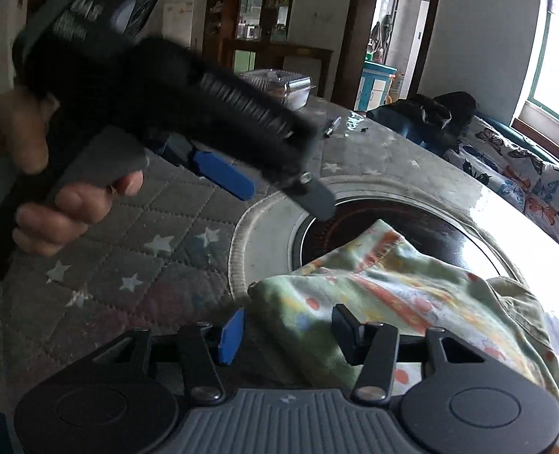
How far back from the lens is pixel x=482, y=342? [centimetres]
=> 14.4cm.
please estimate depth for pixel x=441, y=239
[centimetres]
=> 27.6cm.
What's the depth to pixel x=135, y=248? [centimetres]
=> 21.0cm.
Would you say pixel x=338, y=290 sits under 40cm away from the camera?
=> Yes.
Can you measure pixel x=135, y=248 to pixel x=215, y=123? [centimetres]
=> 16.1cm.
Report the depth value at pixel x=366, y=68. [centimetres]
=> 276.1cm.
